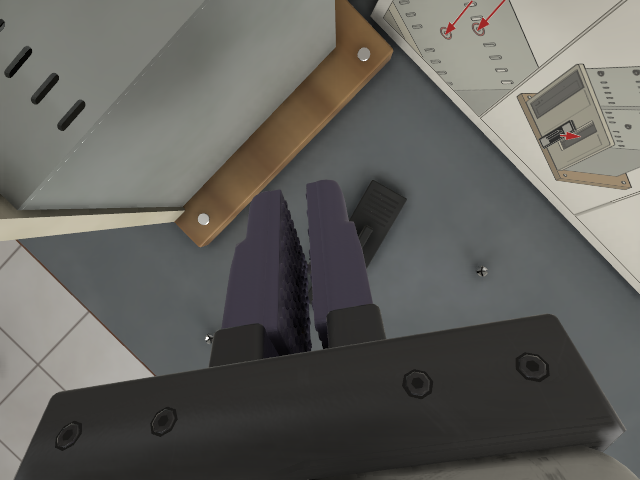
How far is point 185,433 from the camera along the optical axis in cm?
6.2

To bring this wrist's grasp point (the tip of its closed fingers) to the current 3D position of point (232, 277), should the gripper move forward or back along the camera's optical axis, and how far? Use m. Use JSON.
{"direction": "back", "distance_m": 0.037}

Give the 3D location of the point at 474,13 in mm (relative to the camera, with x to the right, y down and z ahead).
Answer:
(94, -138, 228)

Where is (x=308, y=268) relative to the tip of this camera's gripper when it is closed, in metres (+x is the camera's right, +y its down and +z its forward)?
(0.000, 0.015, 0.008)

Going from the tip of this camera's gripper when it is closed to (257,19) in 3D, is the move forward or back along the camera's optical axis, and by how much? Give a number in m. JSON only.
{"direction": "forward", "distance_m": 0.030}

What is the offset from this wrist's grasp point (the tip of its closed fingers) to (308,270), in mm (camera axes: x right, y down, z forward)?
(0, 16, 8)

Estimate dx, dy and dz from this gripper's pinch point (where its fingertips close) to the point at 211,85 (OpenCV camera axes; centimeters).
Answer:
(-4.6, -6.8, 4.3)

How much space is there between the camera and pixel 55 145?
134 mm

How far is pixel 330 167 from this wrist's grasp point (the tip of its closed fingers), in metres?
0.17

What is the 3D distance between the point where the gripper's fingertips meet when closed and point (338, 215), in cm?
3.0

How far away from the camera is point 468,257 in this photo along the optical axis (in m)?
0.29

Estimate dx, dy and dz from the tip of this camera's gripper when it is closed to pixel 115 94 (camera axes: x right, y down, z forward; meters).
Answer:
(-0.067, -0.047, 0.000)

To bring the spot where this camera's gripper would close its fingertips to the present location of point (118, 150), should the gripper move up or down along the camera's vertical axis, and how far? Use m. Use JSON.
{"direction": "up", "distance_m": 0.034}

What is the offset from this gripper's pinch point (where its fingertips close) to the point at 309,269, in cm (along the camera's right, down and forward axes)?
(0.1, 1.5, 0.8)

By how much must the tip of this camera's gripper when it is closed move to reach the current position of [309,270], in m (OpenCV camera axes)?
(0.001, 0.016, 0.008)

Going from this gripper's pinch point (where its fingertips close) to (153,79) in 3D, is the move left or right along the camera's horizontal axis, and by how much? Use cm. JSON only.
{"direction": "left", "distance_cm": 5.7}

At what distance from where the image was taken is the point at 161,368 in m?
0.32
